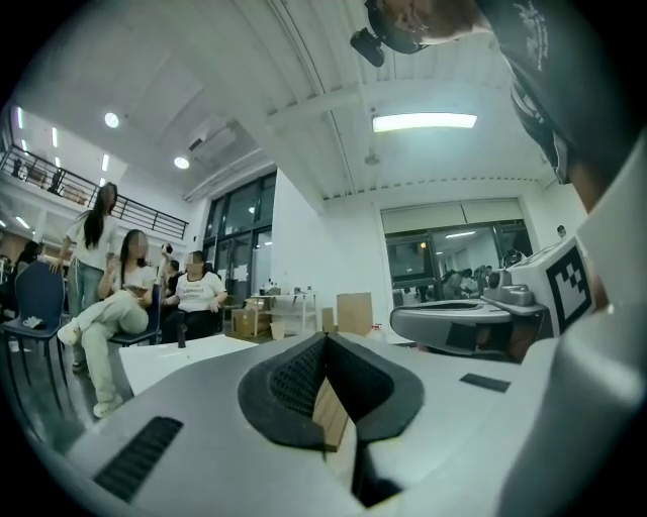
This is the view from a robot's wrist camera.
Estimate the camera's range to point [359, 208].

I'd say 286.8 cm.

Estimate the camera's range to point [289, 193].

I'd say 352.1 cm.

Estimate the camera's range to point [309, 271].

I'd say 294.0 cm.

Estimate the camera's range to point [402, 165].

I'd say 208.0 cm.

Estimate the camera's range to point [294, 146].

I'd say 171.8 cm.

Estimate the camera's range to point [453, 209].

I'd say 240.7 cm.

